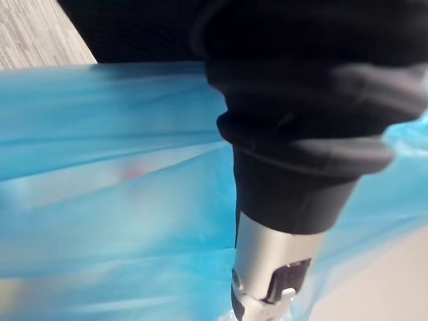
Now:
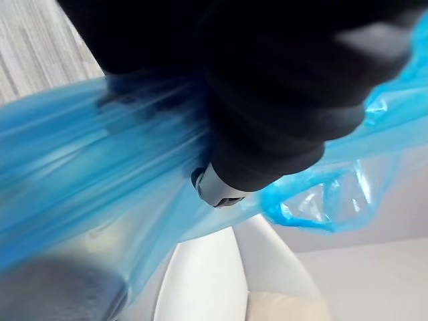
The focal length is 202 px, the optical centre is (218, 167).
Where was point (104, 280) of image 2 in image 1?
out of view
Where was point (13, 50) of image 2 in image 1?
out of view
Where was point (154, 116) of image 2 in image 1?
moved
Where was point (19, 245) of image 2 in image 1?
out of view
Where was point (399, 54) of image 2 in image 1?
on the gripper
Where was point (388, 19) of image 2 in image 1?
on the gripper
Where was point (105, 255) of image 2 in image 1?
out of view
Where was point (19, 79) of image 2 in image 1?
out of view
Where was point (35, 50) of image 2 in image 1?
out of view
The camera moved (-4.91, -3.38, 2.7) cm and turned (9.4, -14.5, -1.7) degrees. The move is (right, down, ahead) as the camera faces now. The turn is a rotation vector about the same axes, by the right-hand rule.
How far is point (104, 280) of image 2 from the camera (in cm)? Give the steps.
In image 1: out of view, so can't triangulate
Depth by eye ≈ 15.9 cm
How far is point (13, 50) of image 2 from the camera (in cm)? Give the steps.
In image 1: out of view, so can't triangulate
Depth by eye ≈ 61.1 cm
